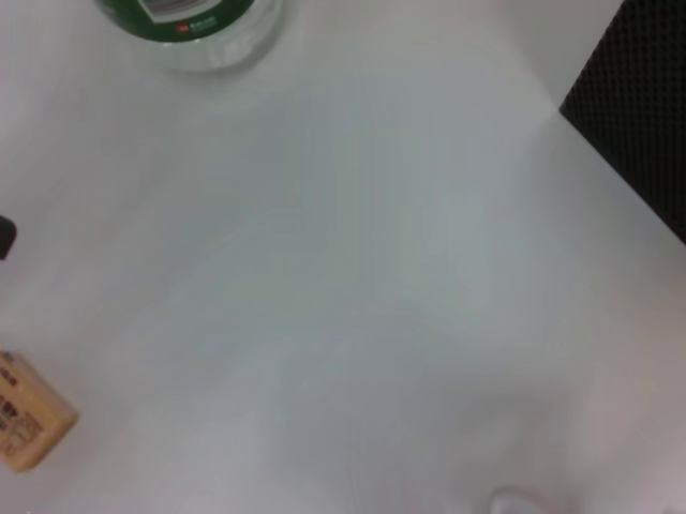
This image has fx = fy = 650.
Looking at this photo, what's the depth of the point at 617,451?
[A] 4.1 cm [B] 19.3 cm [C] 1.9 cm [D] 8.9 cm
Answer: B
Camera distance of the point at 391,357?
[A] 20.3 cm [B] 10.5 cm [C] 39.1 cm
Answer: A
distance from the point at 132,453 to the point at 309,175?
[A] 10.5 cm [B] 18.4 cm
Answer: A
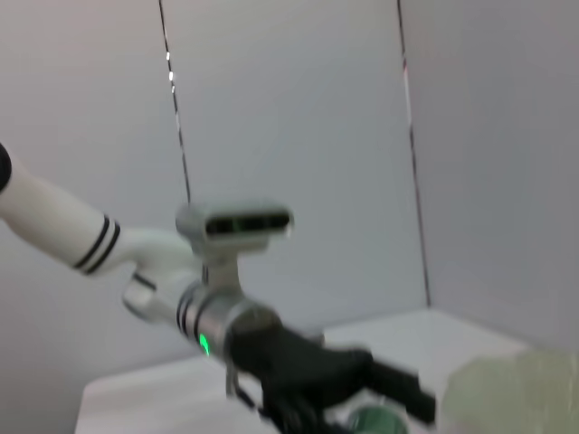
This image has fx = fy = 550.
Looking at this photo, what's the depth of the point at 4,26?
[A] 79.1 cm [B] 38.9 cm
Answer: A
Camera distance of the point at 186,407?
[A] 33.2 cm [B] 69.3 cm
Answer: B
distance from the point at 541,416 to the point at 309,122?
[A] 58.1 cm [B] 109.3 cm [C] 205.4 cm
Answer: A
